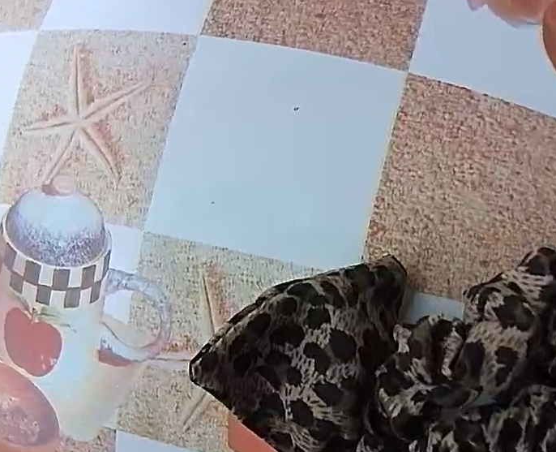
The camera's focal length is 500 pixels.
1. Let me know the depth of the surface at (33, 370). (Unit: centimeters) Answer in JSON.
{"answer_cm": 15.2}
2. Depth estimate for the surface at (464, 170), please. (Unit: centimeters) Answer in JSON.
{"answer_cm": 13.6}
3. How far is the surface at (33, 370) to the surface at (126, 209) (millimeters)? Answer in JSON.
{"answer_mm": 63}
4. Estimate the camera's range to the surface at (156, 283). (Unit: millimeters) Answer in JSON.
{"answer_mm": 147}
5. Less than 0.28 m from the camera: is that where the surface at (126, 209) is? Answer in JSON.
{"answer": true}
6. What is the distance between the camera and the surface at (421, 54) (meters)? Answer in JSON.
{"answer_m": 0.140}
